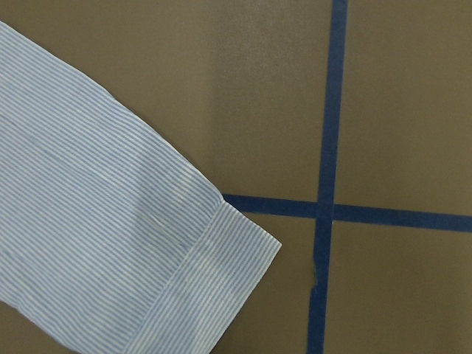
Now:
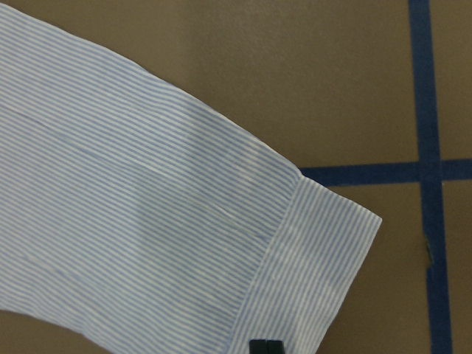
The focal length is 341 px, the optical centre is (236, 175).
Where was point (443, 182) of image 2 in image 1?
[333, 221]
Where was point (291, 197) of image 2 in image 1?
[212, 216]
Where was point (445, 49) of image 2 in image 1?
[347, 118]
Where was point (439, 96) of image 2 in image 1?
[338, 154]
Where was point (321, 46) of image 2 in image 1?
[254, 100]
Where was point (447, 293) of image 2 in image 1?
[324, 311]
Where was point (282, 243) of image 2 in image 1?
[199, 253]
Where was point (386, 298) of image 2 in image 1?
[276, 309]
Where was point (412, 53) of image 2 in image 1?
[322, 118]
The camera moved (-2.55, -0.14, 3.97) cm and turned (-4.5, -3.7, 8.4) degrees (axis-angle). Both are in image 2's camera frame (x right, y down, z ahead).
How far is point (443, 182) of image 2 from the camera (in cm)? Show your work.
Match in image 1: (333, 221)
Lens distortion: small
Without the rotation = (333, 221) rotated by (4.5, 3.7, -8.4) degrees = (360, 178)
Shift in x = 360 − 443 = -83 px
Pixels from centre = 360 − 236 = 124 px
Depth = (focal length × move right − pixels from centre × move ahead) ÷ shift = (341 × (-2.55) − 124 × 3.97) ÷ (-83) = (-869.55 − 492.28) ÷ (-83) = -1361.83 ÷ (-83) = 16.4 cm
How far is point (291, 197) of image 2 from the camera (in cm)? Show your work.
Match in image 1: (212, 216)
Lens distortion: small
Without the rotation = (212, 216) rotated by (4.5, 3.7, -8.4) degrees = (238, 190)
Shift in x = 238 − 291 = -53 px
Pixels from centre = 238 − 236 = 2 px
Depth = (focal length × move right − pixels from centre × move ahead) ÷ shift = (341 × (-2.55) − 2 × 3.97) ÷ (-53) = (-869.55 − 7.94) ÷ (-53) = -877.49 ÷ (-53) = 16.6 cm
